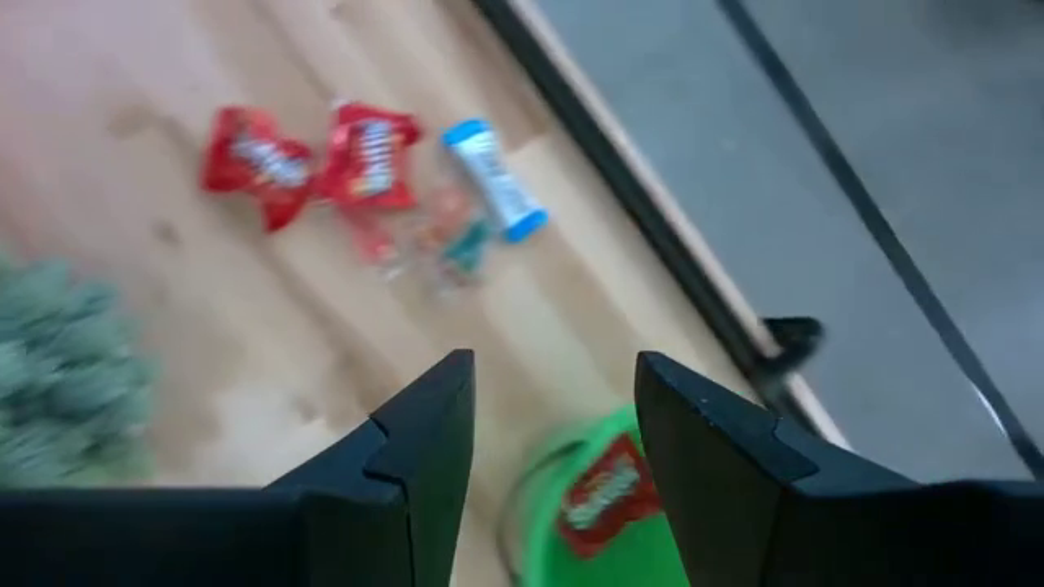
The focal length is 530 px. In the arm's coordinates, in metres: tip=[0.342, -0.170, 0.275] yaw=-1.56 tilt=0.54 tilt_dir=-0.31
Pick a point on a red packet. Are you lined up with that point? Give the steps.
Red packet: pixel (602, 493)
Spot straight below the gripper: (461, 376)
Gap right in the picture ≈ 0.103 m
Gap up in the picture ≈ -0.083 m
Picture right, in the arm's axes = (cos(yaw), sin(yaw)) = (cos(-1.56), sin(-1.56)) = (0.011, -1.000)
Picture up, in the arm's axes = (-sin(yaw), cos(yaw)) = (1.000, 0.011)
Move = gap right × picture right + gap up × picture up = 0.103 × (0.011, -1.000) + (-0.083) × (1.000, 0.011) = (-0.082, -0.104) m
Target = tip + move = (0.342, -0.170) + (-0.082, -0.104) = (0.260, -0.274) m
Distance to move = √((-0.082)² + (-0.104)²) = 0.132 m
Lined up (within 0.02 m)? 0.132 ≥ 0.02, so no
